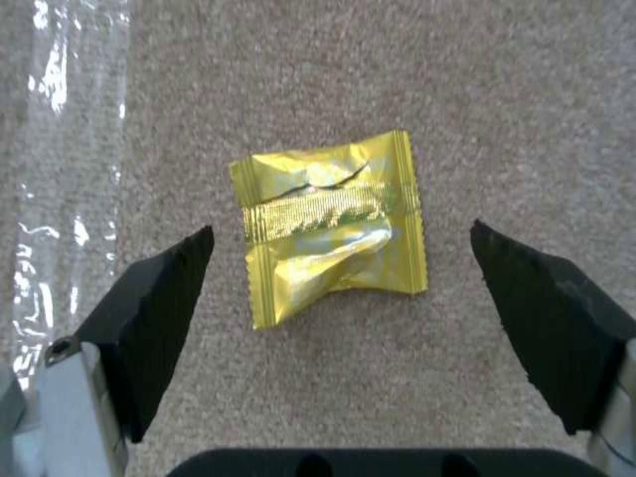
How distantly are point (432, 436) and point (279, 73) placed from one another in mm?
176

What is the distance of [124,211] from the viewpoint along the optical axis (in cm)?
17.5

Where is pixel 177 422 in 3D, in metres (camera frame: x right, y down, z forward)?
(-0.076, 0.074, 0.172)

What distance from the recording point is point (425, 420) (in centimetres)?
17.7

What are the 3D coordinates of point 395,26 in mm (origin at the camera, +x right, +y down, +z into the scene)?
(45, -93, 186)

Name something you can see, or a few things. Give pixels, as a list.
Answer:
- yellow wrapper [335,225]

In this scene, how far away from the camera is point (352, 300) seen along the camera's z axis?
0.175m

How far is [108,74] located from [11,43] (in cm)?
5.2

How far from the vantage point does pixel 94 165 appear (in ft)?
0.573

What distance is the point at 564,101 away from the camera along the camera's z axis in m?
0.190

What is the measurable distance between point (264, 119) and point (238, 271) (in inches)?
2.58

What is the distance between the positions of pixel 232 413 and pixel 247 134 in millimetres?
115

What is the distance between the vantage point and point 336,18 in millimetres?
184

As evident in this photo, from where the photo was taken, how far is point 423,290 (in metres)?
0.174

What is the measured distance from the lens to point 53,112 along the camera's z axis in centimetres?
17.4
